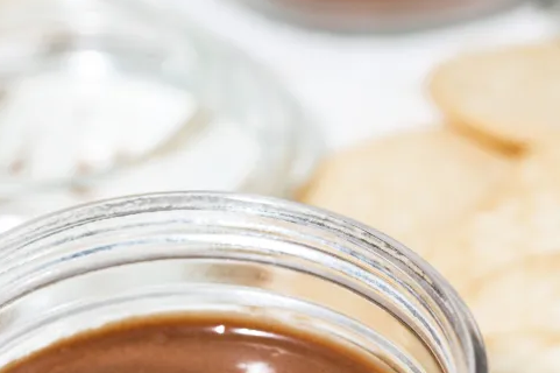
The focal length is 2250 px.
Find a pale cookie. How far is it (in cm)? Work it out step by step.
Location: (409, 182)
Edge pixels: (306, 191), (511, 170)
Size in pixels = √((511 − 306)² + (191 − 170)²) = 206 px
Physical size ≈ 4.0 cm
Depth = focal length × physical size ÷ size in pixels = 2250 × 4.0 ÷ 206 = 43.7 cm
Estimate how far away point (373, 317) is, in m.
0.326
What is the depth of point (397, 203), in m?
0.433
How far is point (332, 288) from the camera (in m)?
0.331
